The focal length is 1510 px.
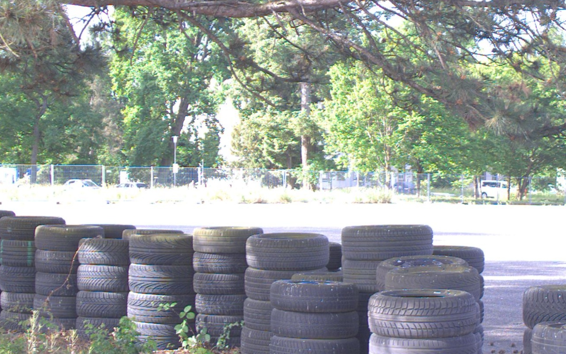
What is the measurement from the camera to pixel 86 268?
13.3 meters

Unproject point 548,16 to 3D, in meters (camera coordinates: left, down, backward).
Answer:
(-1.78, -1.07, -10.10)

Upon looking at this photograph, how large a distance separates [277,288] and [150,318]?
1363mm

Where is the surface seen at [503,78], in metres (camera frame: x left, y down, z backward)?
(-1.64, -0.73, -11.17)

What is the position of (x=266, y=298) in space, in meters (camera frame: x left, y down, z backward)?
(0.13, 0.94, -11.72)

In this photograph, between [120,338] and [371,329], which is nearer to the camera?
[371,329]

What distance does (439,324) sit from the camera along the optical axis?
8.46m

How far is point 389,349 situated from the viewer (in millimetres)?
8621

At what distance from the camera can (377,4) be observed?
428 inches

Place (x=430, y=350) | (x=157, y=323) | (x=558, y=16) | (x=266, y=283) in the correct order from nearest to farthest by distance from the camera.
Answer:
(x=430, y=350) < (x=558, y=16) < (x=266, y=283) < (x=157, y=323)

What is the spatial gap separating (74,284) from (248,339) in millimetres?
1991

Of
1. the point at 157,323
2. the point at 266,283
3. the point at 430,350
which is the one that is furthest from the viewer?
the point at 157,323

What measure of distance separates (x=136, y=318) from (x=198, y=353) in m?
0.89

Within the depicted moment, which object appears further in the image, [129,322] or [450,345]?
[129,322]

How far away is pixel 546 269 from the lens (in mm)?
24044

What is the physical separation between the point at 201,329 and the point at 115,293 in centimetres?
96

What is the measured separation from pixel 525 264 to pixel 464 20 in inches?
594

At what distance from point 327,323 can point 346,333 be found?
0.50 ft

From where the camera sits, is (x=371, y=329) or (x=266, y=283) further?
(x=266, y=283)

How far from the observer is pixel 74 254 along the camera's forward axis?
13.4m

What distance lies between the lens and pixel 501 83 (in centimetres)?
1128

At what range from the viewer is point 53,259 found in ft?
44.1

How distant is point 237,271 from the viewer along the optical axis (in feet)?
39.9
